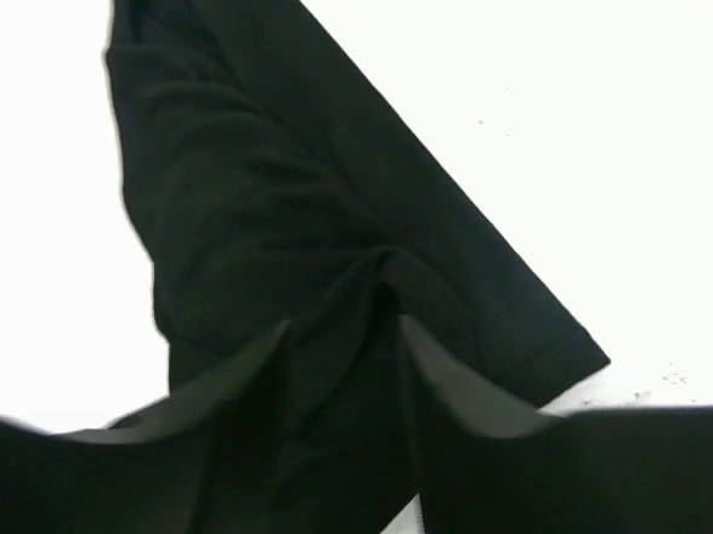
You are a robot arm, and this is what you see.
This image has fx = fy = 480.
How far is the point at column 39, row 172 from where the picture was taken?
roughly 390 mm
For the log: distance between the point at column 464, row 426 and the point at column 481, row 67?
roughly 209 mm
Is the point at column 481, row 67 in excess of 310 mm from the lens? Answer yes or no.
no
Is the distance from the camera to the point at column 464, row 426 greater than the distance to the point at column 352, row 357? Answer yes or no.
no
